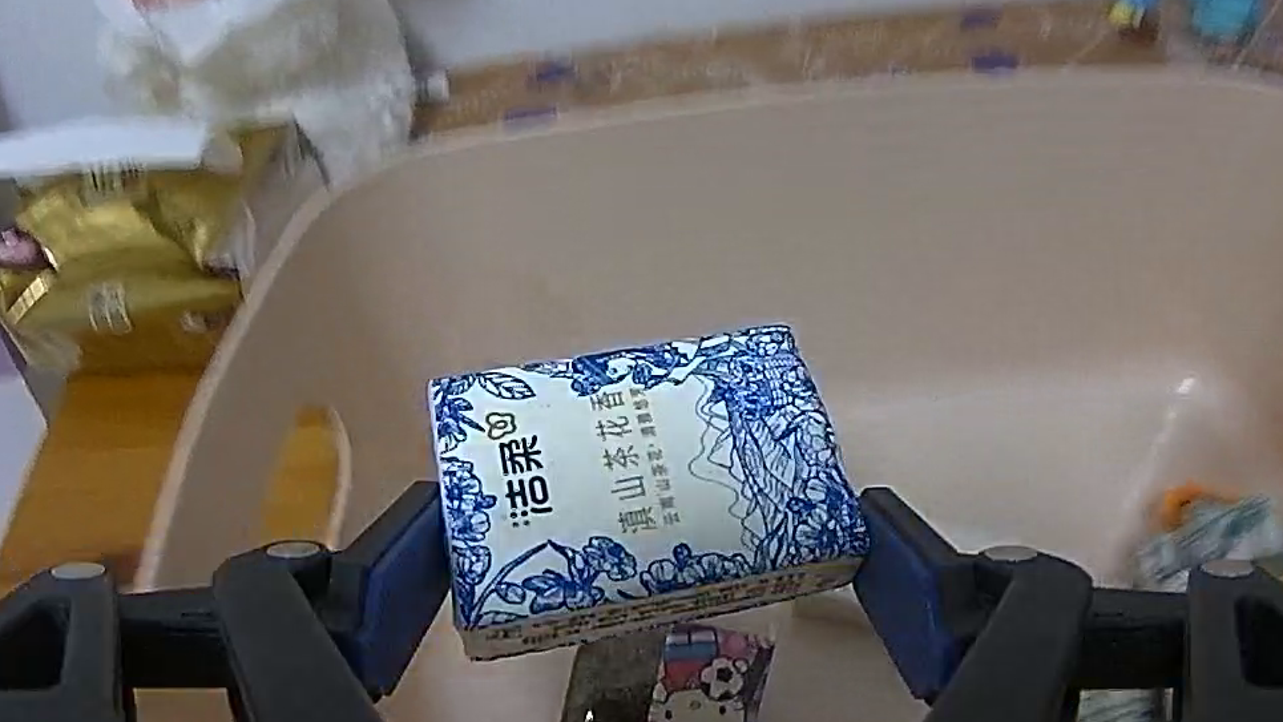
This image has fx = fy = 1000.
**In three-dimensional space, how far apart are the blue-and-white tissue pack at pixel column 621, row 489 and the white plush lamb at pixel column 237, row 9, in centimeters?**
Roughly 34cm in a straight line.

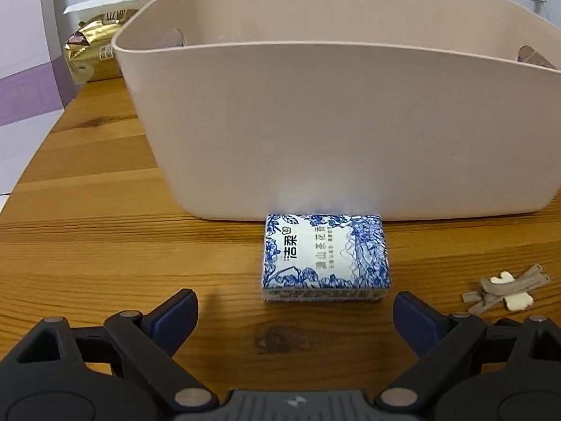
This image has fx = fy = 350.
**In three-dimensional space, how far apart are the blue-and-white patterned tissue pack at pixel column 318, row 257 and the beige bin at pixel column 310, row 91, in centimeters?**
Roughly 8cm in a straight line.

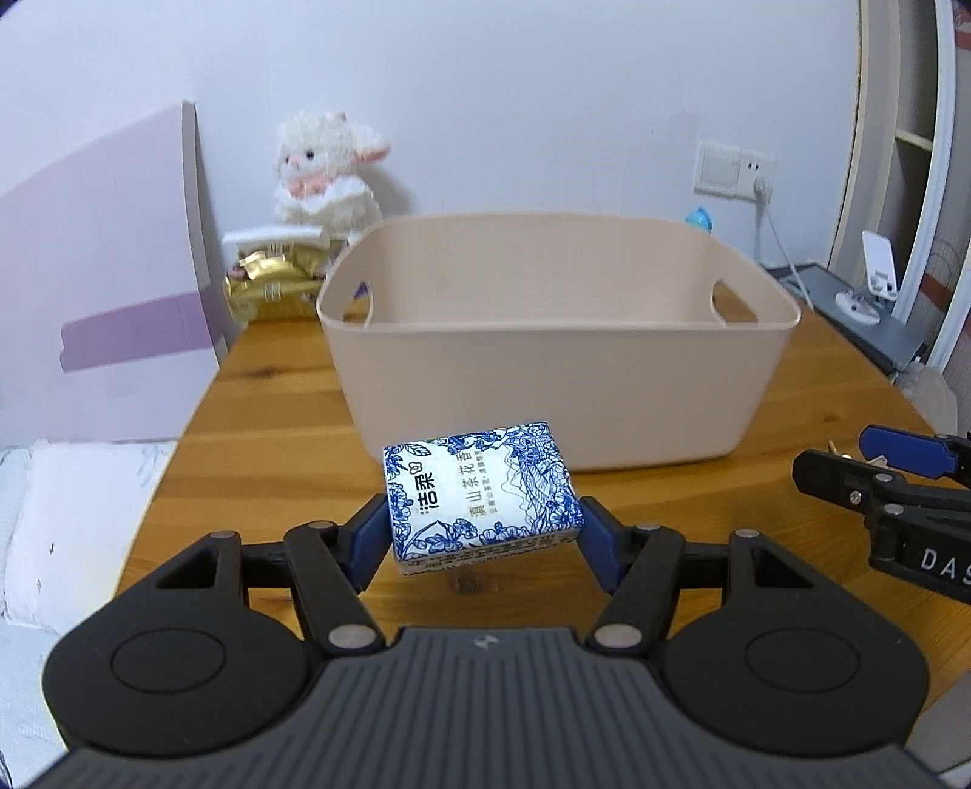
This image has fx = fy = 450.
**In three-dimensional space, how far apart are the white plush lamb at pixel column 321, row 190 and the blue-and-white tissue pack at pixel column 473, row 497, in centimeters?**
Roughly 50cm in a straight line.

